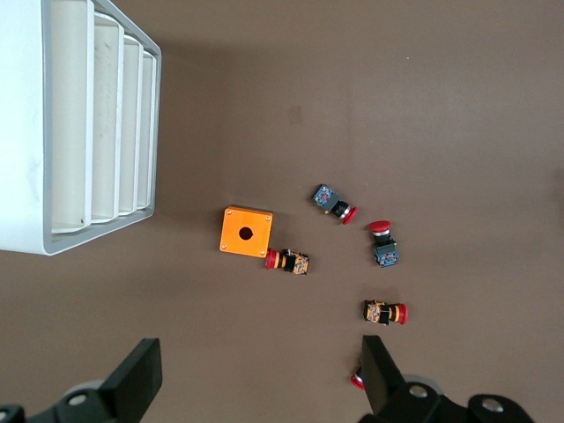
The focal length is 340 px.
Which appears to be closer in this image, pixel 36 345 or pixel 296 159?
pixel 296 159

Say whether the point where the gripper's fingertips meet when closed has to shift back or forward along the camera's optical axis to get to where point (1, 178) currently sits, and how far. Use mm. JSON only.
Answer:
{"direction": "forward", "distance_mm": 155}

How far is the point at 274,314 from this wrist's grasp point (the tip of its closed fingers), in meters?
0.49

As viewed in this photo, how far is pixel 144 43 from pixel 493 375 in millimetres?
860

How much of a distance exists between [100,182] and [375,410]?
425mm

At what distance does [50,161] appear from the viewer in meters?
0.33

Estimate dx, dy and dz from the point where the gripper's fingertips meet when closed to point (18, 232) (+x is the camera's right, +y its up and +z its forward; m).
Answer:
(-0.246, 0.046, 0.162)

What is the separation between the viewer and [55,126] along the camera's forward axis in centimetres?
36.3

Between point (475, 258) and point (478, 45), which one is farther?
point (475, 258)

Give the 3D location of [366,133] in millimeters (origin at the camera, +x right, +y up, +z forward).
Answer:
(141, 142, 593)

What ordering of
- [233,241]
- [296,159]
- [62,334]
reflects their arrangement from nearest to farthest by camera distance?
[233,241], [296,159], [62,334]

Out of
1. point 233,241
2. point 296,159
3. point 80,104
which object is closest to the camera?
point 80,104

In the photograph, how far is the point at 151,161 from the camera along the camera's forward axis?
57.2cm

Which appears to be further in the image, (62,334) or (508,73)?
(62,334)

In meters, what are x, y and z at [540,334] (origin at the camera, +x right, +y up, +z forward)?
(0.498, -0.232, 0.659)

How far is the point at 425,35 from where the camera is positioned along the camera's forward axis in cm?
57.0

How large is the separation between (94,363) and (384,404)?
2.313 feet

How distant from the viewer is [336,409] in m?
0.67

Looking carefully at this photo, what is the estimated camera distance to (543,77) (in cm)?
58.4

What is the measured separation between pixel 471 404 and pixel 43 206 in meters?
0.37

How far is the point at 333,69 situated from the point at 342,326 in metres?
0.46

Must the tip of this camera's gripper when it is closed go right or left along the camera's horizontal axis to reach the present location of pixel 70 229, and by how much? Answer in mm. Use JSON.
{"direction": "left", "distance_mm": 229}

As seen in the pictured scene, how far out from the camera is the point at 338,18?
563 millimetres

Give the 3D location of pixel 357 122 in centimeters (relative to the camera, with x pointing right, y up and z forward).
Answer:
(12.5, 16.0, 59.0)

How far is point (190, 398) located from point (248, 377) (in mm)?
123

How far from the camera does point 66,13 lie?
347 mm

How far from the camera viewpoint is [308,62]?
22.55 inches
